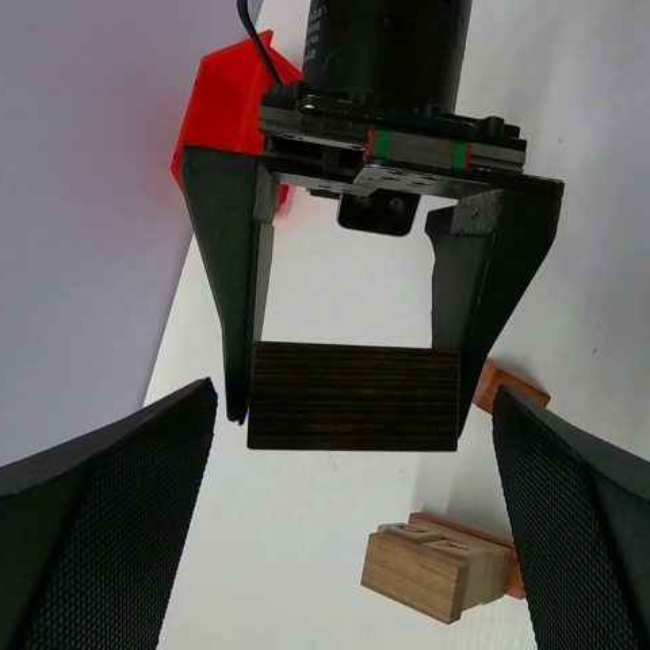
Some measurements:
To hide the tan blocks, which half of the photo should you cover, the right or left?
right
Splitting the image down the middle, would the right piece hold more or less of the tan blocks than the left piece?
more
